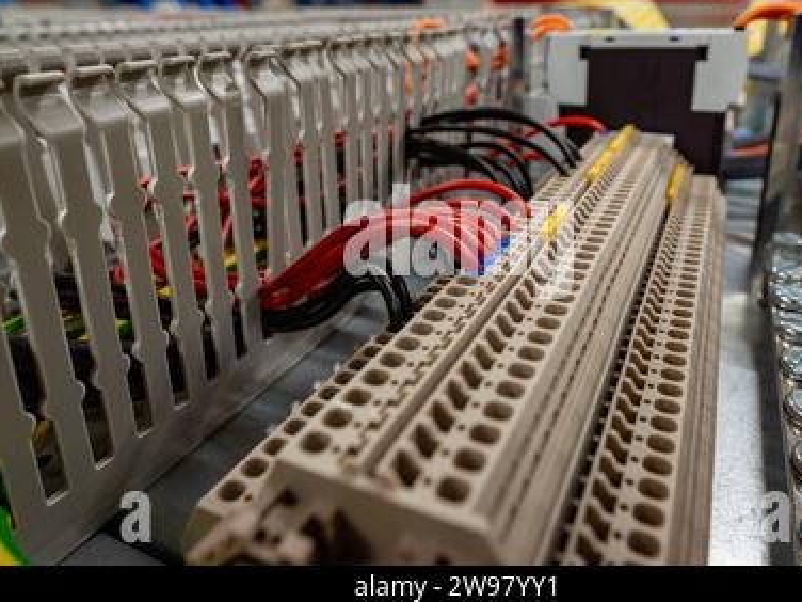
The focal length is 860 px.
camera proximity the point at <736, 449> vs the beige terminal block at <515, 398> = the beige terminal block at <515, 398>
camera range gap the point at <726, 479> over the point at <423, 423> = 2.1 in
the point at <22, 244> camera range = 5.0 in
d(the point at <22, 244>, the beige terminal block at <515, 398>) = 3.0 in
